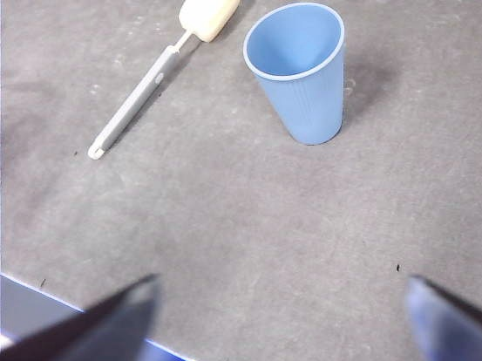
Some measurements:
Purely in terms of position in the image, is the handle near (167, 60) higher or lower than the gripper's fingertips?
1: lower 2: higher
2
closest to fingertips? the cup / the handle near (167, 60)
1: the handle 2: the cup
2
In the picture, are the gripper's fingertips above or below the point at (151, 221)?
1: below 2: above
1
